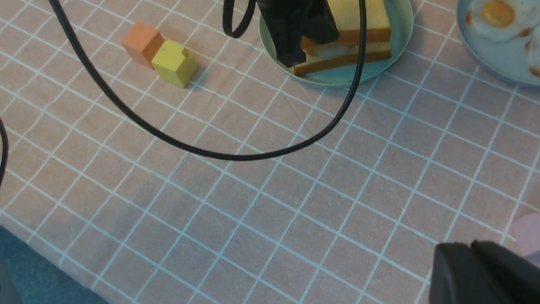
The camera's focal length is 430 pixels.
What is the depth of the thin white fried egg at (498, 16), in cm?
50.1
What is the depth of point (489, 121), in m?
0.49
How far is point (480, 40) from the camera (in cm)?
52.5
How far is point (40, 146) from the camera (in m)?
0.52
